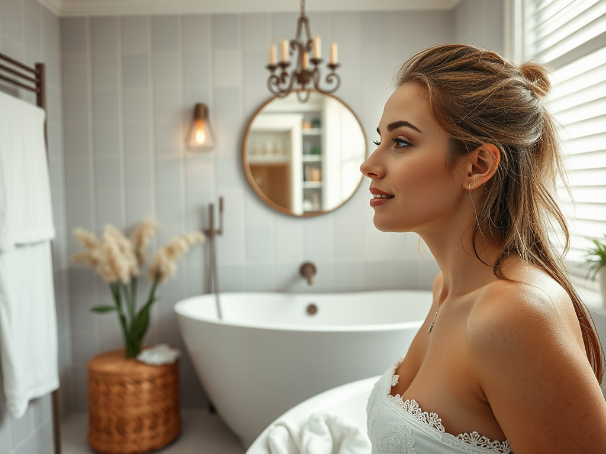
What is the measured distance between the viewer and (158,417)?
2393mm

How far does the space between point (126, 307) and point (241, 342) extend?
38.7 inches

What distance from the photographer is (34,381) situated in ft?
6.61

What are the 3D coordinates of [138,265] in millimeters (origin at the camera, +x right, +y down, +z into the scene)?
(-969, 225, 2744)

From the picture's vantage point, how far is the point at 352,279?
2.97m

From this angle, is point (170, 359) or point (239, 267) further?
point (239, 267)

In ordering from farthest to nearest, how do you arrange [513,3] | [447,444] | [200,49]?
[200,49] → [513,3] → [447,444]

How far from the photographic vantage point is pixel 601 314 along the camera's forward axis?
57.7 inches

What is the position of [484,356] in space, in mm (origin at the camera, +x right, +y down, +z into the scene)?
(244, 174, 626)

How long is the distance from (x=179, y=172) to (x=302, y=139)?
0.79m

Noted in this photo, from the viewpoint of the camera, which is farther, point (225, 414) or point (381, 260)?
point (381, 260)

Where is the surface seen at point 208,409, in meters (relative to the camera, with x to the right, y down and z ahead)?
(-0.59, 1.13, 2.88)

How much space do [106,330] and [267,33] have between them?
2.08 metres

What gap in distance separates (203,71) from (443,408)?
257 centimetres

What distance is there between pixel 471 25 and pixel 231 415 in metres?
2.49

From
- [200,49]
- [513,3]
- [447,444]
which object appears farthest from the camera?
[200,49]

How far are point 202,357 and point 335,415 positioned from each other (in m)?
1.25

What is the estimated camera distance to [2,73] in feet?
6.93

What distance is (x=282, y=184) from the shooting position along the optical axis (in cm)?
291

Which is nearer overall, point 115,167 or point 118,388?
point 118,388

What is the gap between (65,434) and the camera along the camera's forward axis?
2604 millimetres

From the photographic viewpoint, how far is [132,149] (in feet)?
9.36

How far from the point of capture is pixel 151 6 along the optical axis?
2.79 metres
